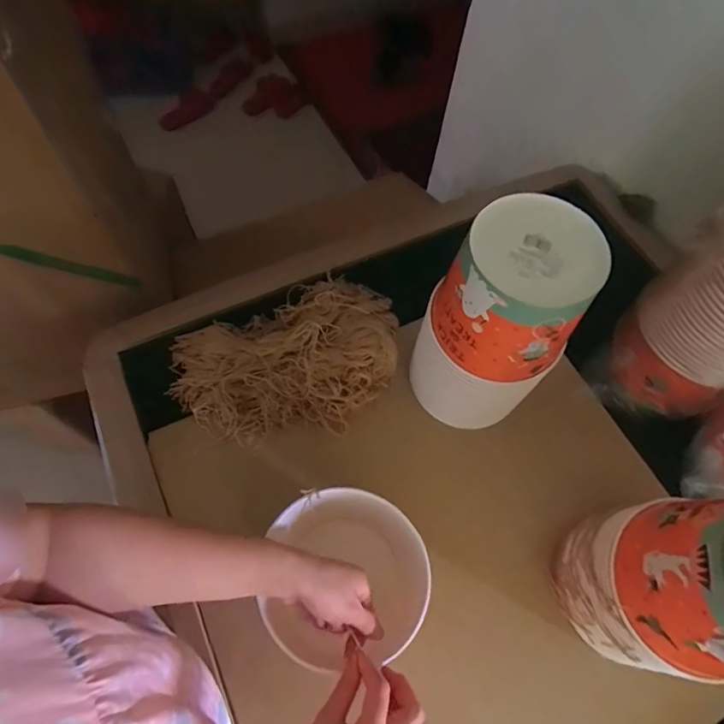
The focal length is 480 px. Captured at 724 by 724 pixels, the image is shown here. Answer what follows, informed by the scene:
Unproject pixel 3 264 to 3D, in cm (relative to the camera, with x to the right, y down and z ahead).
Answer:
(-55.8, -15.3, 75.4)

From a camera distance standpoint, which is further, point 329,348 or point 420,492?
point 420,492

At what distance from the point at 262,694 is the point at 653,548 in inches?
18.19

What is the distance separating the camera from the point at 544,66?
3.789ft

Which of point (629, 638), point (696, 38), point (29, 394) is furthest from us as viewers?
point (696, 38)

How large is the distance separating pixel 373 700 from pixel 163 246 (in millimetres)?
1185

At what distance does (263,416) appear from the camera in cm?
66.1

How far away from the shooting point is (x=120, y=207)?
1.135 m

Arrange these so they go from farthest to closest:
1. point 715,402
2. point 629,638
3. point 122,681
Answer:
point 715,402, point 629,638, point 122,681

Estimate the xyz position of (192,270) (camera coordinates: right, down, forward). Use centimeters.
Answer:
(-47.5, -25.5, 135.3)

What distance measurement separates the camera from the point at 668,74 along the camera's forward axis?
1.107 metres

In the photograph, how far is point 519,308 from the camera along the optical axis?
43.3 cm

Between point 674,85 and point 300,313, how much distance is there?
1.071 m

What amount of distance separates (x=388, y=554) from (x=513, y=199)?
420mm

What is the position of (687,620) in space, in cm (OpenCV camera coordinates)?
(26.5, 21.1, 39.3)

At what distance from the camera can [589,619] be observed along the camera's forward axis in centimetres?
52.1

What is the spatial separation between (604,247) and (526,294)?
8.2cm

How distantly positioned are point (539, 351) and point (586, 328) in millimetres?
302

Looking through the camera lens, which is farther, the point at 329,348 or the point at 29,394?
the point at 29,394

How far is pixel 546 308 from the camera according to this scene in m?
0.428

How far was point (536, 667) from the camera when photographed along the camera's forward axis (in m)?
0.557

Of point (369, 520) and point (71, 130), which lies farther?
point (71, 130)

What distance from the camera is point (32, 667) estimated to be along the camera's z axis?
26.0 centimetres
